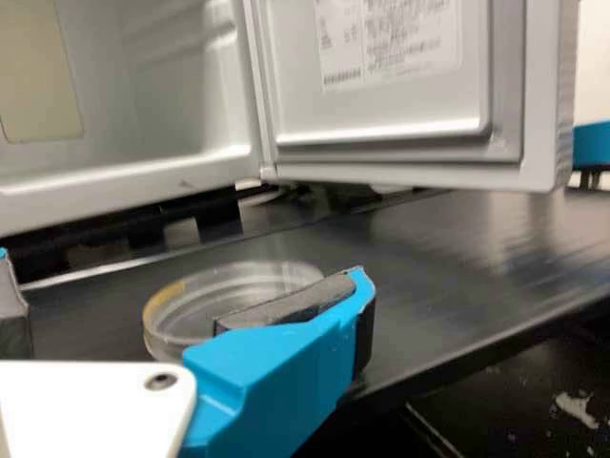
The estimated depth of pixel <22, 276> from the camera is 15 inches.
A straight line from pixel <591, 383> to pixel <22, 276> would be 20 inches long.
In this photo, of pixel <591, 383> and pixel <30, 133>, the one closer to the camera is pixel <591, 383>.
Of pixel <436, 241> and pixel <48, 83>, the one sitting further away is pixel <48, 83>.
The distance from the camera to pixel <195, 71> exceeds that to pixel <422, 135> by 10 inches.
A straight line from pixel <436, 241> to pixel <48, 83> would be 24 inches long.
